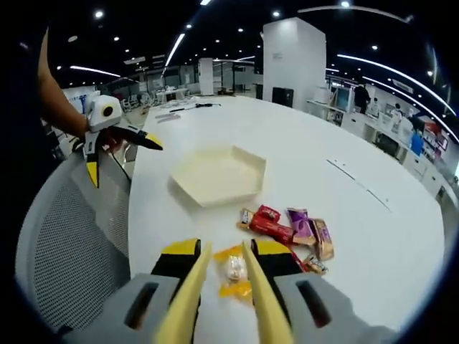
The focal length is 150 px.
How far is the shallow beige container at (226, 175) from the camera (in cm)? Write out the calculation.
Real size ≈ 20.2 cm
Opposite edges: (177, 183), (264, 168)
Size in pixels = sqrt((264 - 177)^2 + (183 - 168)^2) = 88 px
Distance from the camera = focal length * real size / size in pixels = 150 * 20.2 / 88 = 34.4 cm
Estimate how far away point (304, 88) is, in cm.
225.8
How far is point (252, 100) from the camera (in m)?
1.43
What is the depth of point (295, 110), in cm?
109.0
